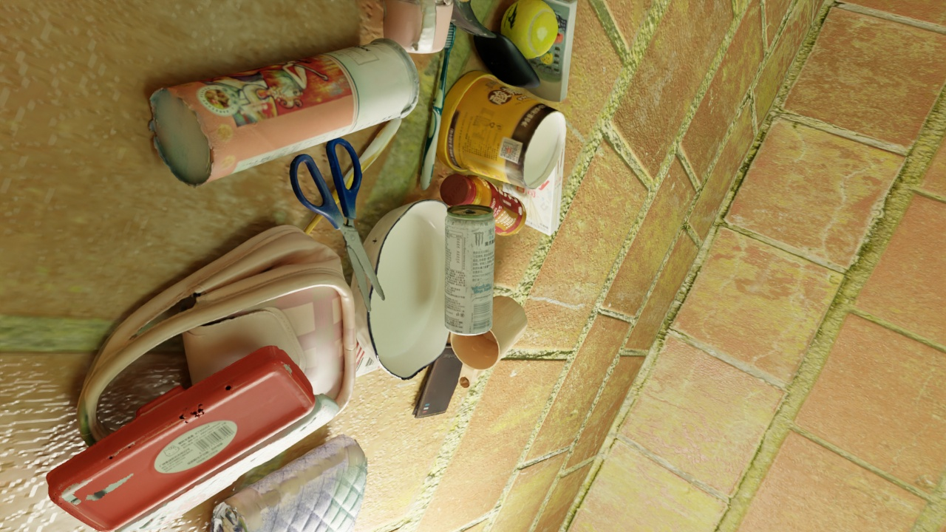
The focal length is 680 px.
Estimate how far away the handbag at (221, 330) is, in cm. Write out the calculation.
Edges: (84, 379), (355, 340)
Physical size across the view ≈ 23.8 cm
Size in pixels = √((355 - 84)² + (379 - 340)²) = 274 px
Depth = focal length · physical size / size in pixels = 680 · 23.8 / 274 = 59.1 cm
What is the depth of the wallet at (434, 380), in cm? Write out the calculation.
Edges: (449, 342), (420, 418)
Physical size across the view ≈ 12.6 cm
Size in pixels = √((449 - 420)² + (418 - 342)²) = 81 px
Depth = focal length · physical size / size in pixels = 680 · 12.6 / 81 = 105.8 cm
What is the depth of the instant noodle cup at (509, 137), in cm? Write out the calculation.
Edges: (442, 112), (564, 142)
Physical size across the view ≈ 14.4 cm
Size in pixels = √((564 - 442)² + (142 - 112)²) = 126 px
Depth = focal length · physical size / size in pixels = 680 · 14.4 / 126 = 77.7 cm
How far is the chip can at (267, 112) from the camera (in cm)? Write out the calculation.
Edges: (153, 143), (418, 83)
Physical size across the view ≈ 21.3 cm
Size in pixels = √((418 - 153)² + (143 - 83)²) = 272 px
Depth = focal length · physical size / size in pixels = 680 · 21.3 / 272 = 53.2 cm
